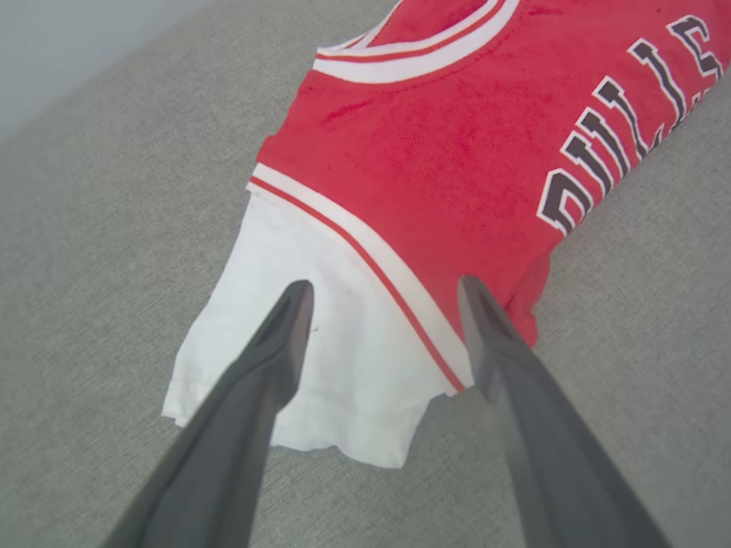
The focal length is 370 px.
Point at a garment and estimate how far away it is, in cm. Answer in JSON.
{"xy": [483, 113], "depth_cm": 18.7}
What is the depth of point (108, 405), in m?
0.184
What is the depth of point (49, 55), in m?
0.371
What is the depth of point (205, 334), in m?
0.188
